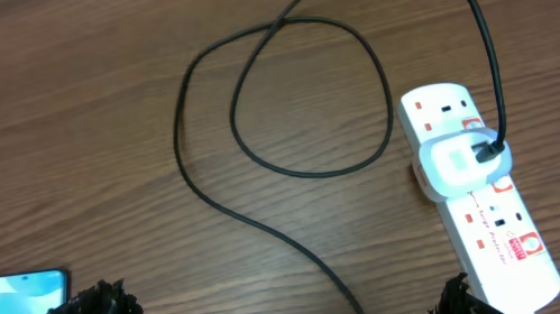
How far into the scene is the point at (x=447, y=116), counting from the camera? From the viewpoint of this photo, the point at (x=447, y=116) is 0.323 metres away.
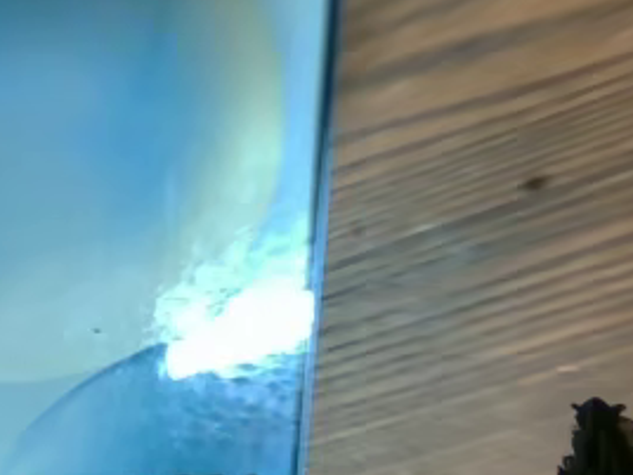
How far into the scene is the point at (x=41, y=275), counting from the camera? From the viewpoint of this photo, the point at (x=41, y=275) is 0.131 metres away.
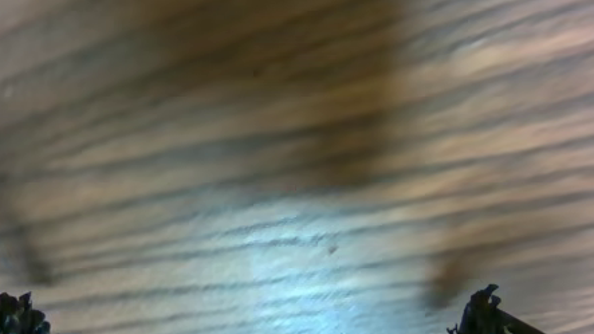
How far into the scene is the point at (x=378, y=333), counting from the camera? From the viewpoint of this photo, the point at (x=378, y=333) is 0.113 metres away.
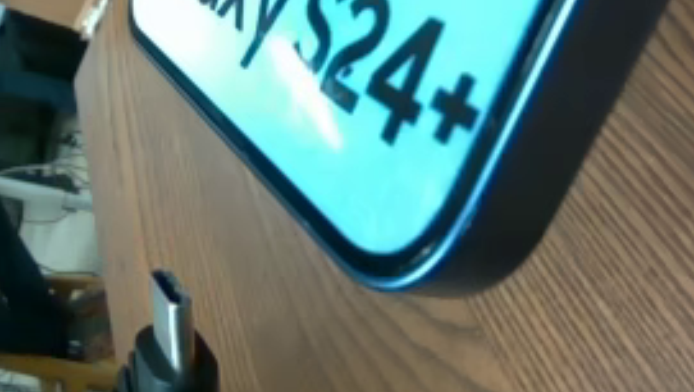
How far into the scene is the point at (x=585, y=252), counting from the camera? From the viewpoint of this photo, the point at (x=585, y=252) is 0.260 metres away.
